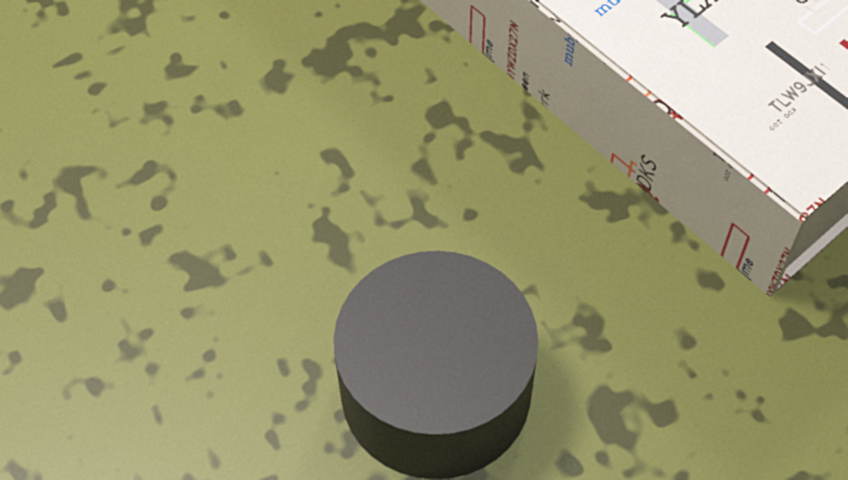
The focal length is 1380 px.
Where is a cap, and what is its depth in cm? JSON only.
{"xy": [436, 363], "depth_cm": 25.6}
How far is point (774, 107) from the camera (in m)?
0.276
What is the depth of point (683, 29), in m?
0.286
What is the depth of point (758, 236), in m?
0.278
